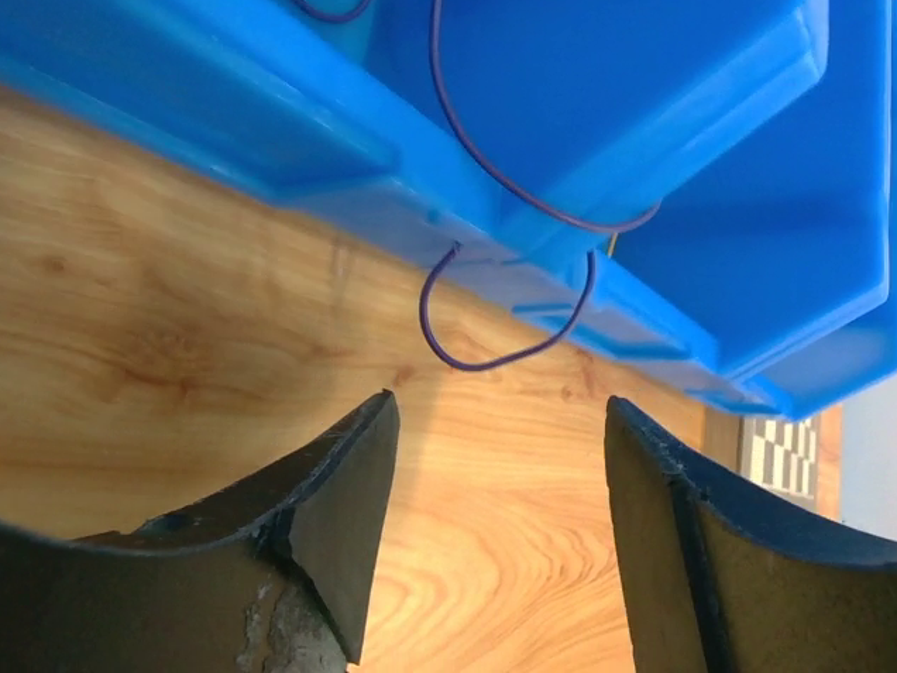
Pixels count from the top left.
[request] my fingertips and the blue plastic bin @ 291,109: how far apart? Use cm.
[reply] It's 8 cm.
